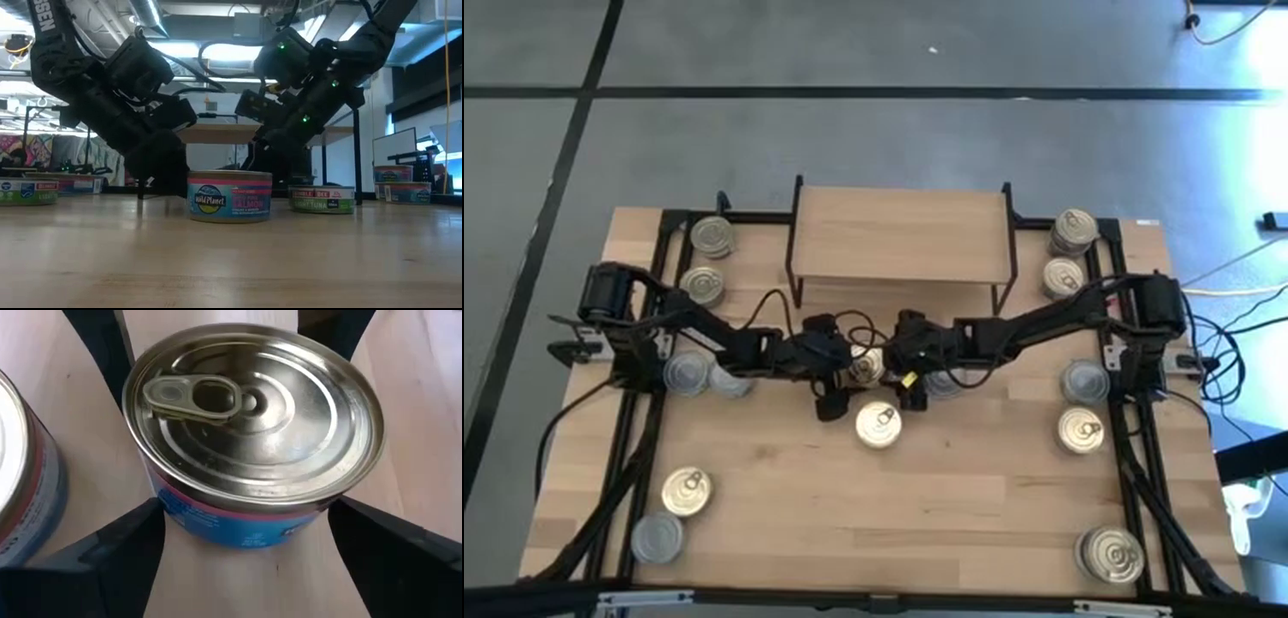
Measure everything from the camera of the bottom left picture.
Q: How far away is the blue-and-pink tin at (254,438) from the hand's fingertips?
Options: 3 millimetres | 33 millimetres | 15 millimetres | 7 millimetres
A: 33 millimetres
